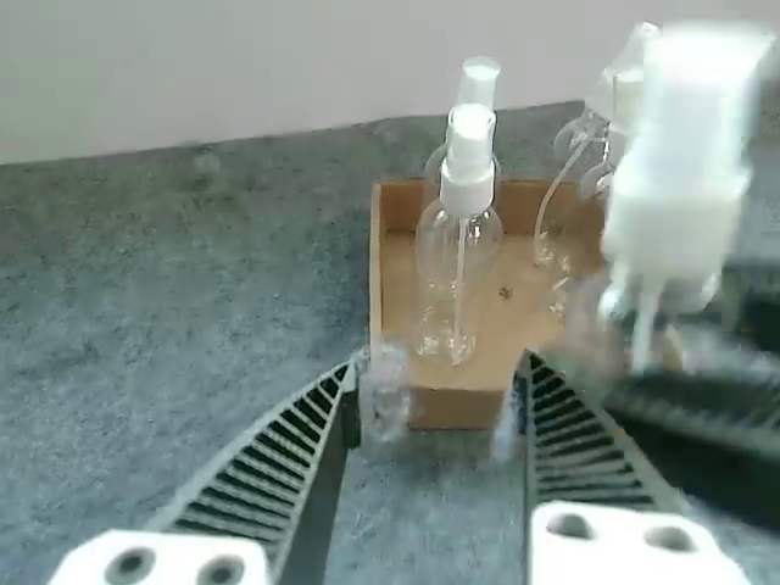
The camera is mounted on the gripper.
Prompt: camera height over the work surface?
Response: 0.255 metres

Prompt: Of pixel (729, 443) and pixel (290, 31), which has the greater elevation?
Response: pixel (729, 443)

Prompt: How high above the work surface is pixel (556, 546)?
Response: 0.179 metres

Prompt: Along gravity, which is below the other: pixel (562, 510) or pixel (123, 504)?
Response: pixel (123, 504)

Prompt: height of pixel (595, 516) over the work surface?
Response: 0.177 metres

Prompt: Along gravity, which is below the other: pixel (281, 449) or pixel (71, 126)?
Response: pixel (71, 126)

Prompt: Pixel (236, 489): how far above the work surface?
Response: 0.165 metres

